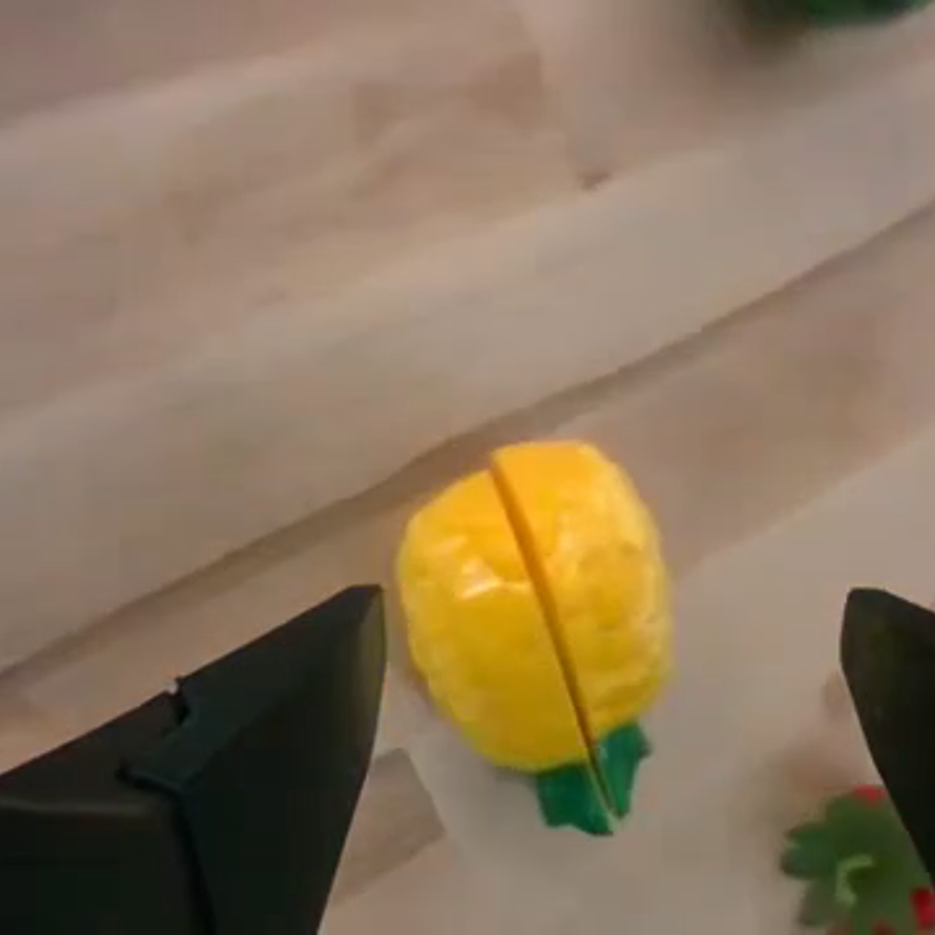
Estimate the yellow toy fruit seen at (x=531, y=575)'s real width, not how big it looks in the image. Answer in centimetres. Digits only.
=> 4.5
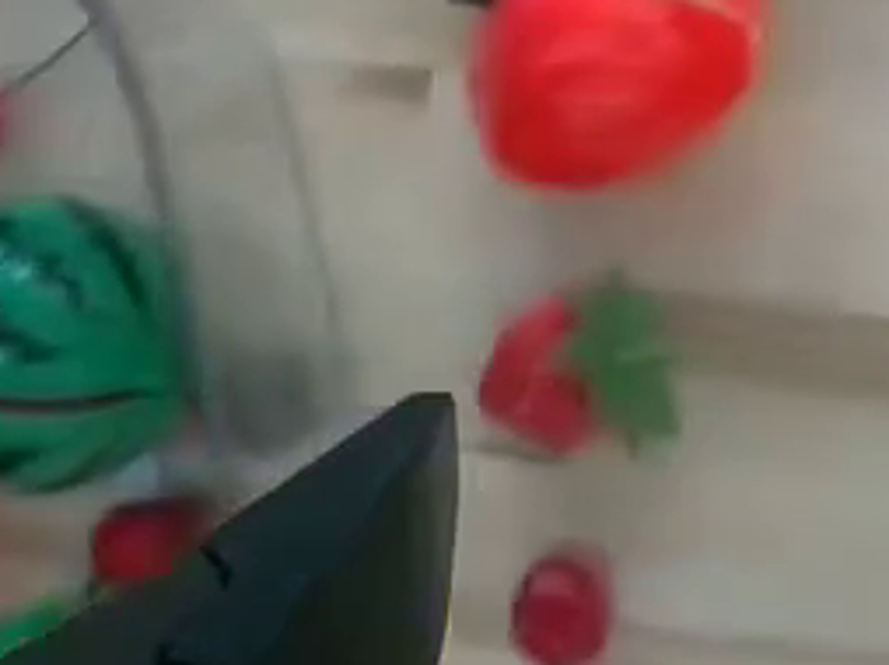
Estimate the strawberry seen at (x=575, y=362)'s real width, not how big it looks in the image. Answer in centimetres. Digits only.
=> 4.1
